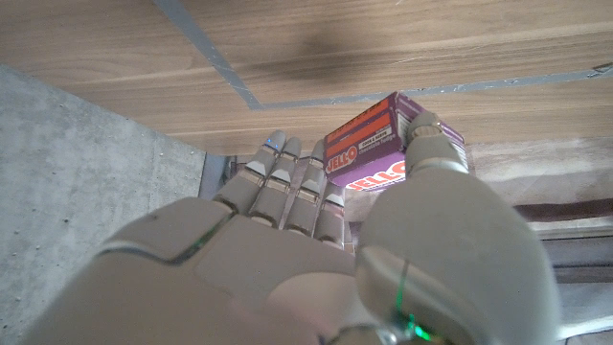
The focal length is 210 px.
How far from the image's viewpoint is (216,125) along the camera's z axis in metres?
0.38

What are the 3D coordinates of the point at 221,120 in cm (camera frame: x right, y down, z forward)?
(-15.1, -9.4, 36.2)

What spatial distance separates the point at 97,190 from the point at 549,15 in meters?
0.55

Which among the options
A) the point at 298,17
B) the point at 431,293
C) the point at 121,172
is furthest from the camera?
the point at 121,172

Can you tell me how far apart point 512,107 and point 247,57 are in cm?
39.4

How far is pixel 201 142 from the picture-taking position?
0.47 meters

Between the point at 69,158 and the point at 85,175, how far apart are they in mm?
28

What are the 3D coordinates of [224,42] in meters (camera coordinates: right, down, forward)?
(-0.079, -0.117, 0.197)

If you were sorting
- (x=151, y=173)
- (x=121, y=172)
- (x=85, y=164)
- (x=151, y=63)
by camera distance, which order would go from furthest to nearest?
(x=151, y=173)
(x=121, y=172)
(x=85, y=164)
(x=151, y=63)

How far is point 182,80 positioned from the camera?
25.3cm

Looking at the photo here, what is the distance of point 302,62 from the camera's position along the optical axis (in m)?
0.22

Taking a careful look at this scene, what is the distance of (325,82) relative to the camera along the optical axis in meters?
0.26

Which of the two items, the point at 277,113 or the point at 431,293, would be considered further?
the point at 277,113

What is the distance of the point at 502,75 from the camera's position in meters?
0.25

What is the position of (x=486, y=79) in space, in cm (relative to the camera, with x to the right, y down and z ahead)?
(21.2, -11.2, 25.7)

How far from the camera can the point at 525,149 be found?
48.6 cm

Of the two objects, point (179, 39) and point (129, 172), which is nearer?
point (179, 39)

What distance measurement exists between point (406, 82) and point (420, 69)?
0.085 feet

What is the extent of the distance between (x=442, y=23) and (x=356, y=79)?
3.70 inches

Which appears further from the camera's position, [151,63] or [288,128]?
[288,128]

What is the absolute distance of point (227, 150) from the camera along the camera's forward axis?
21.21 inches

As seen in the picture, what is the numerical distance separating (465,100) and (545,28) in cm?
12.1

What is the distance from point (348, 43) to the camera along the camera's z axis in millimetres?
200
